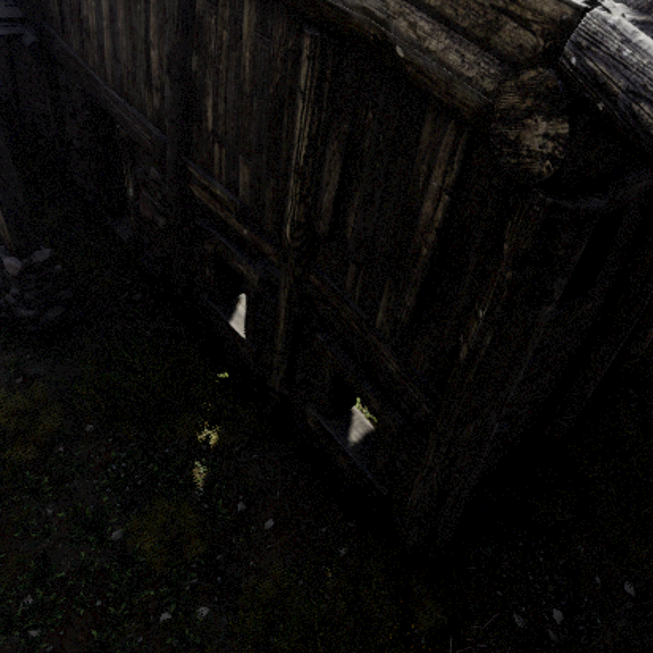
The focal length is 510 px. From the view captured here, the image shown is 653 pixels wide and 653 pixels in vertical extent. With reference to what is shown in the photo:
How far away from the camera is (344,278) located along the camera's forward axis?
16.1 feet

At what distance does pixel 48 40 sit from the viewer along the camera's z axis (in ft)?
29.9

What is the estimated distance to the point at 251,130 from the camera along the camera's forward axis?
5.35m

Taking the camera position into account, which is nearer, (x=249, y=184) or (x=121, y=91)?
(x=249, y=184)

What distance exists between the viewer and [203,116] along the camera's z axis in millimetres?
5969

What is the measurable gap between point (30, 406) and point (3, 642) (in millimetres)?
2634

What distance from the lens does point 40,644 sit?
4.96 m

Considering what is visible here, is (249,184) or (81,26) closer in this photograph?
(249,184)

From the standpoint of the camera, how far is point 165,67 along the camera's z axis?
6.05m

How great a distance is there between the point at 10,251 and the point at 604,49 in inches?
282

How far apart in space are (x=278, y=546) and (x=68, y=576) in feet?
6.67

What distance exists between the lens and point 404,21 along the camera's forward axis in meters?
3.36

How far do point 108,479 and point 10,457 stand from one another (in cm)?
103

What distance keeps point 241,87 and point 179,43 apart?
1.13 m

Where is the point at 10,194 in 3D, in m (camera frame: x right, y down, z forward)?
(-3.67, -1.57, 6.61)

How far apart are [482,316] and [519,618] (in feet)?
12.3

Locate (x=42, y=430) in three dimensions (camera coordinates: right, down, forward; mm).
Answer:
(-3317, 1245, 6576)

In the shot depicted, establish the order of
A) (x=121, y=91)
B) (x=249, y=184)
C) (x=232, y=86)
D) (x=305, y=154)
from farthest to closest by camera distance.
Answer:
(x=121, y=91), (x=249, y=184), (x=232, y=86), (x=305, y=154)

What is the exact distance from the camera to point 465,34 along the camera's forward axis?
3.07m

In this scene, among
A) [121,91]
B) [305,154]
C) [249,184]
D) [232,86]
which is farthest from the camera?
[121,91]

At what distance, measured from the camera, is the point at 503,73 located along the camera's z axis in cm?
289

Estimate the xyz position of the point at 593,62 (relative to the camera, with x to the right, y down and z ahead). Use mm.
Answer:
(1366, -1339, 2417)

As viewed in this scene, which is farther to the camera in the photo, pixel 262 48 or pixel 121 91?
pixel 121 91
